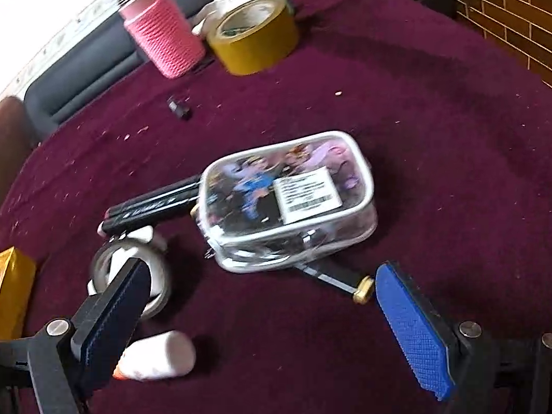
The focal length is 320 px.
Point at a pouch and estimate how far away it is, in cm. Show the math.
Location: (288, 200)
Endpoints: (198, 224), (372, 184)
Size in pixels = sqrt((372 - 198)**2 + (224 - 184)**2) = 179 px
Actual size ~ 9.8 cm
Distance from the camera = focal length * actual size / size in pixels = 320 * 9.8 / 179 = 17.5 cm
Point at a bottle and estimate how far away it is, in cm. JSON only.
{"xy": [159, 358], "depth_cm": 15.2}
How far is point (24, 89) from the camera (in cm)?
155.0
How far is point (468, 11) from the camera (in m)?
0.78
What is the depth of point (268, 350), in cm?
15.8
